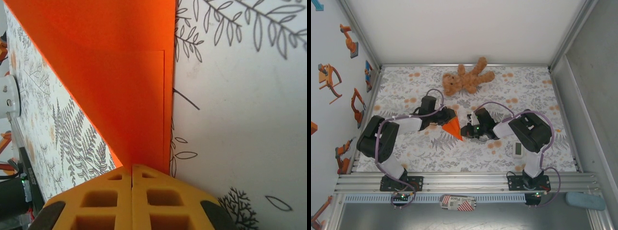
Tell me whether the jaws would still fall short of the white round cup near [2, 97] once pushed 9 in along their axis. yes
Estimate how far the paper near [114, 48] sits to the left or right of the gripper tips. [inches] left by 0.3 in
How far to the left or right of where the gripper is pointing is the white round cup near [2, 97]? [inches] left by 9.3 in
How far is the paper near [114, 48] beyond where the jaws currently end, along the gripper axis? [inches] 0.4 in
